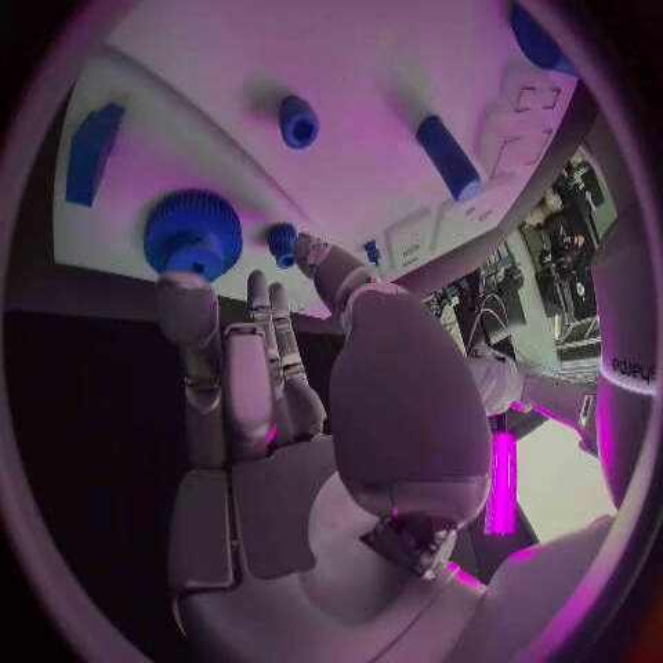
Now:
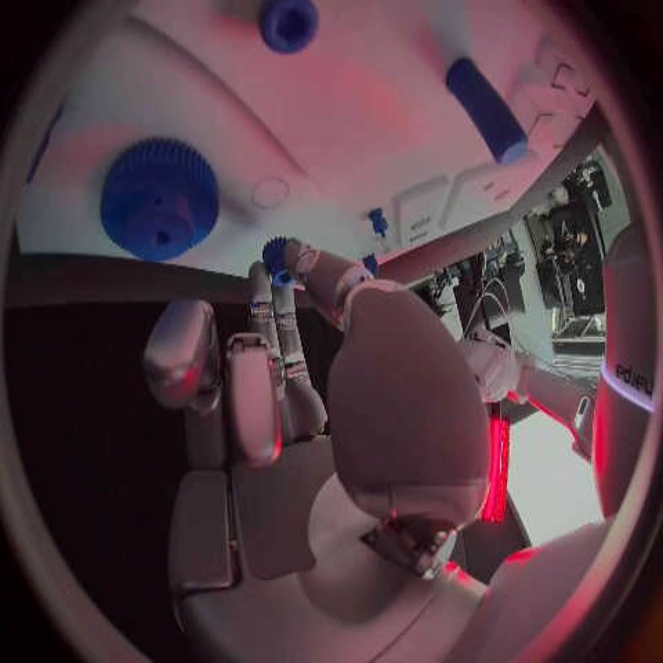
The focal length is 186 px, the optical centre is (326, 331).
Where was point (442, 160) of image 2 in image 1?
[424, 195]
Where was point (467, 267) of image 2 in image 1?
[465, 285]
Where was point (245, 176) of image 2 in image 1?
[262, 220]
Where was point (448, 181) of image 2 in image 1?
[432, 211]
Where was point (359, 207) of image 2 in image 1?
[356, 241]
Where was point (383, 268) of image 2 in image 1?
hidden
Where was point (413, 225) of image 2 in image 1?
[405, 252]
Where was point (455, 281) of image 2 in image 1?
[455, 299]
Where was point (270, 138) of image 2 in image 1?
[282, 192]
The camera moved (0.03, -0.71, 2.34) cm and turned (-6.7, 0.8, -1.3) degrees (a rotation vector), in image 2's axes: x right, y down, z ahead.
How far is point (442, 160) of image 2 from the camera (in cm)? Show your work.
In image 1: (424, 195)
Lens distortion: too large to triangulate
Estimated depth ≈ 10.4 cm
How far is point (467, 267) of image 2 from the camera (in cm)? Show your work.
In image 1: (465, 285)
Lens distortion: too large to triangulate
Estimated depth ≈ 71.4 cm
